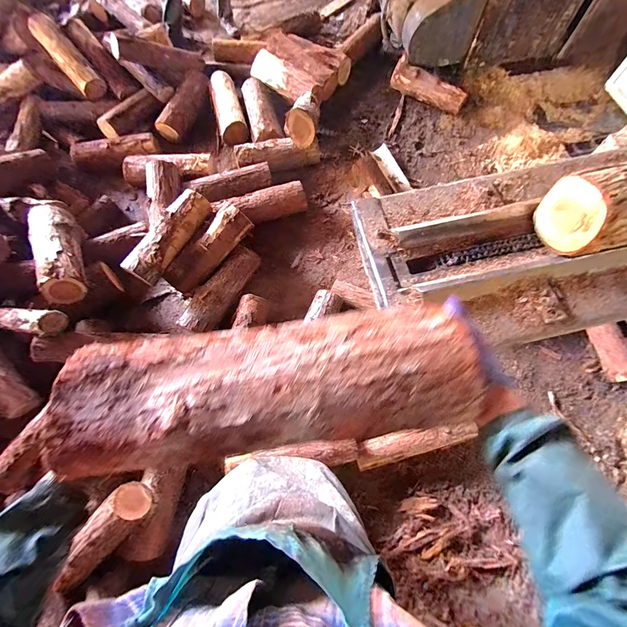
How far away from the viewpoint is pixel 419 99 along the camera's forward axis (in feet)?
6.421

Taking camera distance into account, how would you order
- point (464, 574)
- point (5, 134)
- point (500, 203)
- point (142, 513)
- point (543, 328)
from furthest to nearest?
1. point (5, 134)
2. point (464, 574)
3. point (142, 513)
4. point (500, 203)
5. point (543, 328)

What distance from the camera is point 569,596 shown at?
0.245m

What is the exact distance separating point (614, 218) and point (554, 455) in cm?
44.9

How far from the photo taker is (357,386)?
0.323 m

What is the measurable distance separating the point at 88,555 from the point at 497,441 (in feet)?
4.210

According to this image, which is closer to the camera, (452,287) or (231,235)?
(452,287)

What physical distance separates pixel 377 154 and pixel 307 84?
63.1 cm

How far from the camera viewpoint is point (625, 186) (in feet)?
1.642

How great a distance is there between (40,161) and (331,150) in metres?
1.663

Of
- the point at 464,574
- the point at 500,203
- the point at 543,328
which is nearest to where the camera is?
the point at 543,328

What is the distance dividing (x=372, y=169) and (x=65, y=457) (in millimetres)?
1776

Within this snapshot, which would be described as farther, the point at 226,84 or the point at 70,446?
the point at 226,84

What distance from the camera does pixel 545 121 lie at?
6.491 feet

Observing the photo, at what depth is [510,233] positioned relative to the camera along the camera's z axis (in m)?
0.648

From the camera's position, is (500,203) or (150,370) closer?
(150,370)

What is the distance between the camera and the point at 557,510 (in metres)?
0.269

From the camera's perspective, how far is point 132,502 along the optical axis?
1.019 meters

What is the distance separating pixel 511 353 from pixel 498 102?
171.6 centimetres

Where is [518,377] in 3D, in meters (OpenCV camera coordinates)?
(0.939, 0.291, 1.382)

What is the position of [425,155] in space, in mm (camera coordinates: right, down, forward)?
(697, -981, 1878)

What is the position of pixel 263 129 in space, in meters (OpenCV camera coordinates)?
(-0.297, -1.083, 1.774)

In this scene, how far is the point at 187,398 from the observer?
1.077 ft
